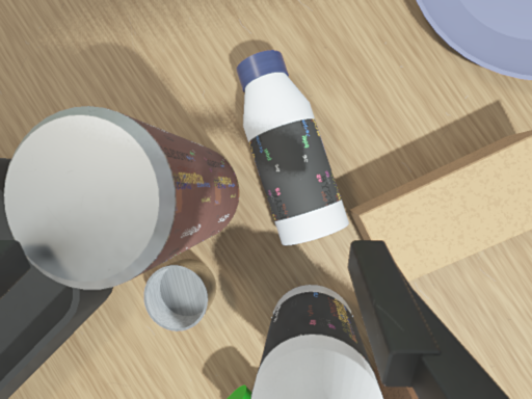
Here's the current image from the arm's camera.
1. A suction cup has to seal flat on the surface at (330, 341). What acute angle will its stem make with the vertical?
Approximately 90 degrees
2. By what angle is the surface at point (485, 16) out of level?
Approximately 0 degrees
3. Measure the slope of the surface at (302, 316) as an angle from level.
Approximately 90 degrees
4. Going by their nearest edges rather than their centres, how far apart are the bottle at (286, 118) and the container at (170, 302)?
Approximately 5.6 centimetres
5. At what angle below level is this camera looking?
Approximately 83 degrees
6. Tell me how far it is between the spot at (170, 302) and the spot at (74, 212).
Approximately 13.8 centimetres
